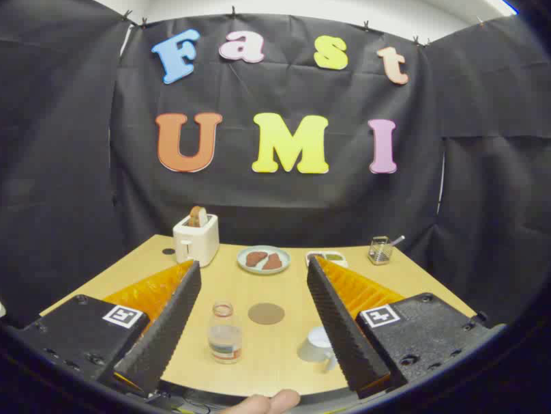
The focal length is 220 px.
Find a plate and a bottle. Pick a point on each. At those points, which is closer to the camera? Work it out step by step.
Plate: at (266, 249), depth: about 85.3 cm
Bottle: at (224, 330), depth: about 26.2 cm
Compare the depths: 26.2 < 85.3
Closer: bottle
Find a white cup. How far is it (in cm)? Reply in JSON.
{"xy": [316, 339], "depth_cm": 30.0}
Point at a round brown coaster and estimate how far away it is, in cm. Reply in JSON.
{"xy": [266, 313], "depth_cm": 47.2}
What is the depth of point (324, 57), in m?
0.933
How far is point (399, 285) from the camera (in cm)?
52.1
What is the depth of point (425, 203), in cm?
93.9
